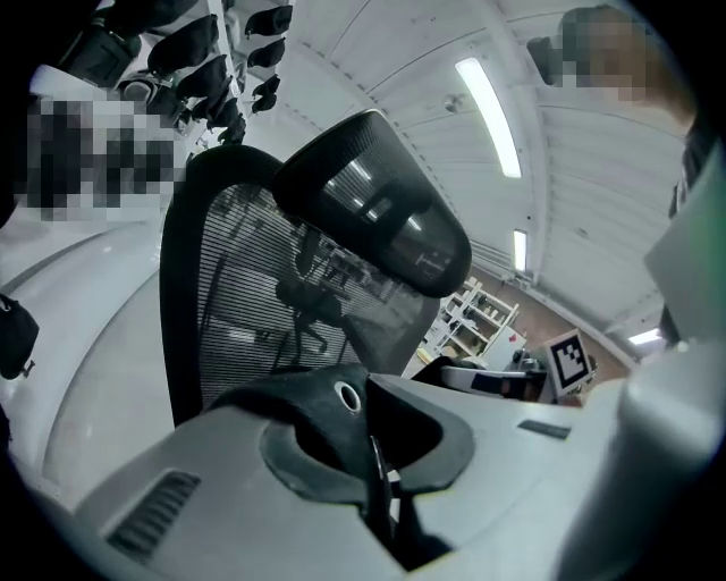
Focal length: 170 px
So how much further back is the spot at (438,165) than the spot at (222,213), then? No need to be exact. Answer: 223 cm
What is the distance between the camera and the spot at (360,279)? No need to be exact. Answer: 28 cm
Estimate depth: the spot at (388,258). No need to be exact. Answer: 28 cm
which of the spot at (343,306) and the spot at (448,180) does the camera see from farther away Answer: The spot at (448,180)
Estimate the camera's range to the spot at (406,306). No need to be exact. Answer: 36 cm
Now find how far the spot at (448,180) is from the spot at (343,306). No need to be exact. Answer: 345 cm
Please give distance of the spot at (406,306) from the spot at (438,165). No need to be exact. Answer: 318 cm
